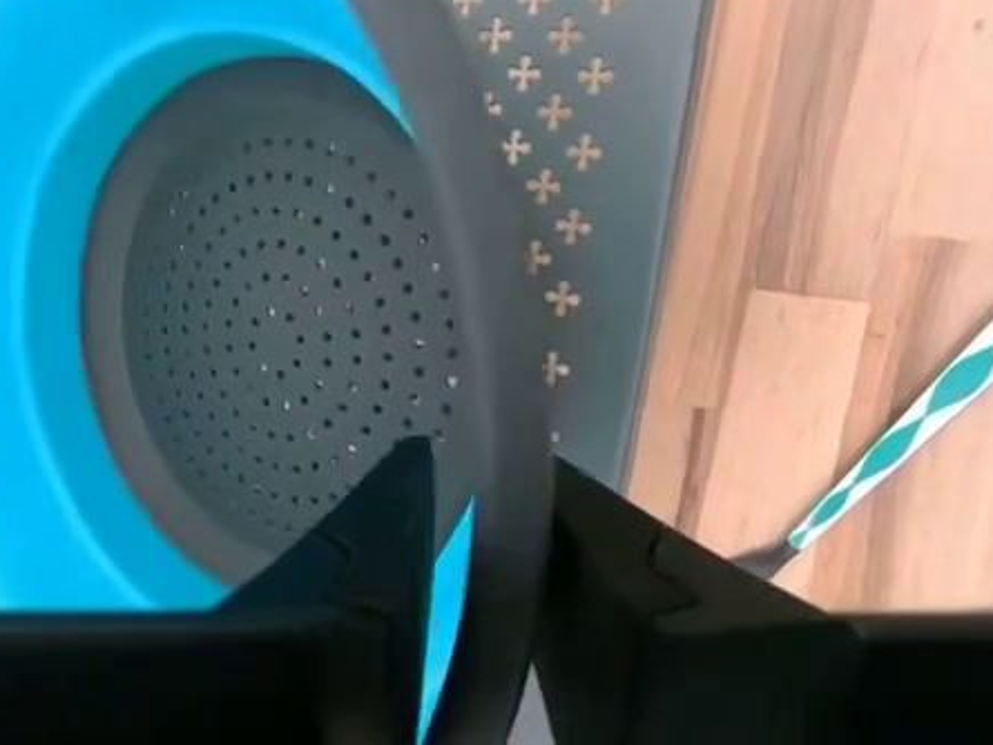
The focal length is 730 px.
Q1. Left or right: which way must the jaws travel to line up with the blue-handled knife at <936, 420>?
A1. I'm going with right.

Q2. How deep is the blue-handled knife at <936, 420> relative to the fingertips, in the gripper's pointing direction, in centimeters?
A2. Around 13.6 centimeters to go.

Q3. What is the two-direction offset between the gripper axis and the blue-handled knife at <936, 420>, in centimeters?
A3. Shift 17.9 centimeters to the right and 5.5 centimeters down.

